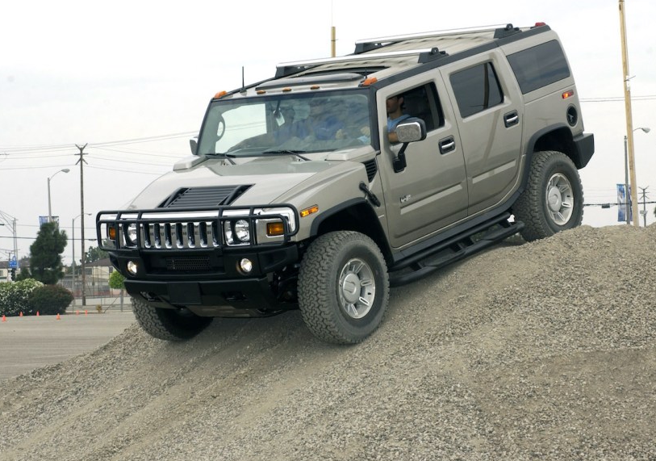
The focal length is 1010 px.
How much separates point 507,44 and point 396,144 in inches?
102

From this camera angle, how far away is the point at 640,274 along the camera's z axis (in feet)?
32.8

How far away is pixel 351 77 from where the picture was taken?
32.6 ft

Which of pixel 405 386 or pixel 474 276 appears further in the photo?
pixel 474 276

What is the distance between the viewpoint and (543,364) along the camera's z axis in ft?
27.5

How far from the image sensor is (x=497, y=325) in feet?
29.9

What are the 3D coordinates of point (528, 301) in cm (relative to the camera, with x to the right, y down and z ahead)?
(190, 67, 950)

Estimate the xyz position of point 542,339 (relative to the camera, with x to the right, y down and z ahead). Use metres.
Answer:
(1.88, 0.95, 8.80)

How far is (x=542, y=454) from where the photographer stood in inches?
288

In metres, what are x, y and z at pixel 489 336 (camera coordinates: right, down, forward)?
(1.43, 0.94, 8.90)

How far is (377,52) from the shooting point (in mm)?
12149

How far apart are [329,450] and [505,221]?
4702 mm

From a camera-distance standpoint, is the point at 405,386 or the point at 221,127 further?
the point at 221,127

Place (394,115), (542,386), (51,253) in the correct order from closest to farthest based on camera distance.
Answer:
(542,386), (394,115), (51,253)

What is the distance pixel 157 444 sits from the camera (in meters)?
8.68

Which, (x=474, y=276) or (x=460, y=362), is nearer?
(x=460, y=362)

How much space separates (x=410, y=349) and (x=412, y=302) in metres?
1.08

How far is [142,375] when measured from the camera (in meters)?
10.8

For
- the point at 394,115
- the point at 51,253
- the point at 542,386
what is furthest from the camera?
the point at 51,253

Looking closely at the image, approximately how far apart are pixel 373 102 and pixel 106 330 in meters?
23.9

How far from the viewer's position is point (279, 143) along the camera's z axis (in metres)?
9.97

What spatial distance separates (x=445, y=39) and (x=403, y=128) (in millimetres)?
3503

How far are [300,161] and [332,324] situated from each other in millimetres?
1635
